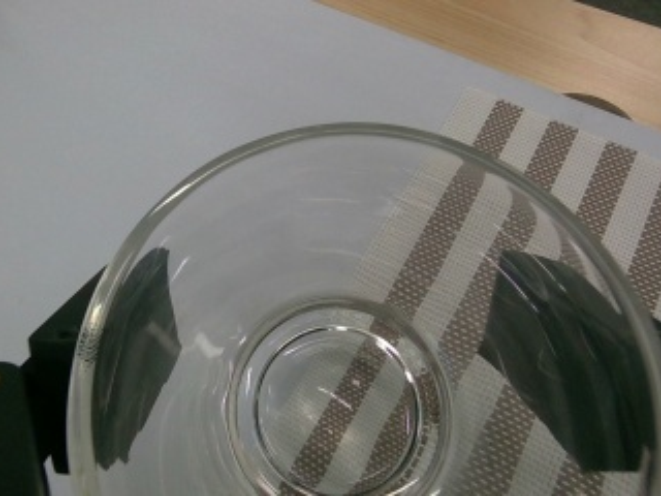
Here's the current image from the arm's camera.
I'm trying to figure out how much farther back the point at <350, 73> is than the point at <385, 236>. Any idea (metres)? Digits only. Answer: 0.041
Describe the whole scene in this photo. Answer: A clear glass bowl fills much of the foreground, with dark gripper fingers on its left and right sides. Below it are a plain pale surface and a brown-and-white striped woven mat. A strip of light wood runs across the upper right.
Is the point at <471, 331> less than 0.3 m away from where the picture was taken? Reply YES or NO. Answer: YES.
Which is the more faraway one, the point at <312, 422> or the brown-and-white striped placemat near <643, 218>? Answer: brown-and-white striped placemat near <643, 218>
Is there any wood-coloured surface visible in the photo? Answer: Yes, there is a light wood surface along the top right.
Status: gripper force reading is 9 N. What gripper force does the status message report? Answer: 9 N
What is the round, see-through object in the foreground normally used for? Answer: Holding or mixing food
